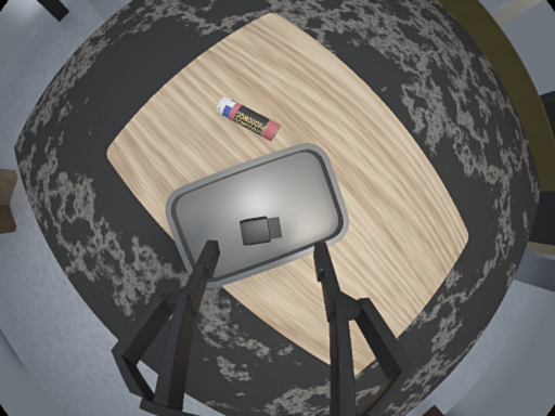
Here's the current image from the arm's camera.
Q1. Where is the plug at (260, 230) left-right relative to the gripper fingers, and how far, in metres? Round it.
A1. left by 0.01

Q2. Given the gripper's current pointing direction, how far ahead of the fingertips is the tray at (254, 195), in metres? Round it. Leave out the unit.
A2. 0.08

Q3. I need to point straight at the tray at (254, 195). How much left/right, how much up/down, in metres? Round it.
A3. left by 0.02 and up by 0.00

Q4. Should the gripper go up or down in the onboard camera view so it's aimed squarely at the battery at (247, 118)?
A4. up

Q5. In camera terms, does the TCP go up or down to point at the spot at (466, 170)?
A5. up

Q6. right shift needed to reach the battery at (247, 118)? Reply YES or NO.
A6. NO

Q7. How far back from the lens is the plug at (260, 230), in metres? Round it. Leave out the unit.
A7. 0.21

